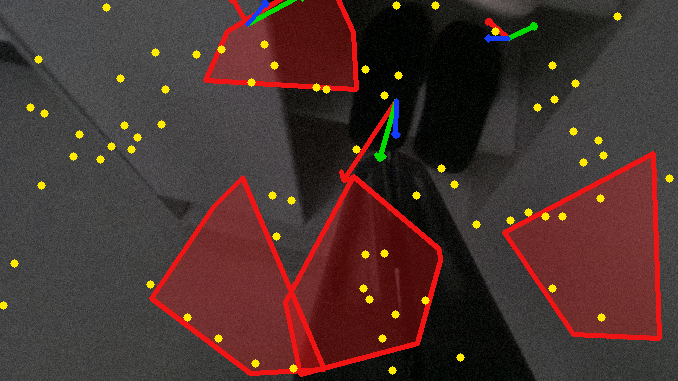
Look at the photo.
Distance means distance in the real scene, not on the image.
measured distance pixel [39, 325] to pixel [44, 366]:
0.07 meters
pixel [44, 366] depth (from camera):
0.74 meters
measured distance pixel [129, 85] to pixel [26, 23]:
0.11 meters
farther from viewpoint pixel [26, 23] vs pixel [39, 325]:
Pixel [39, 325]
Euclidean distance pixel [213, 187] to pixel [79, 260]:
0.31 meters
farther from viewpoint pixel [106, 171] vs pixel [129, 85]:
Pixel [106, 171]
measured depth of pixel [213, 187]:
0.74 meters
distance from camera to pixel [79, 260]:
0.82 meters
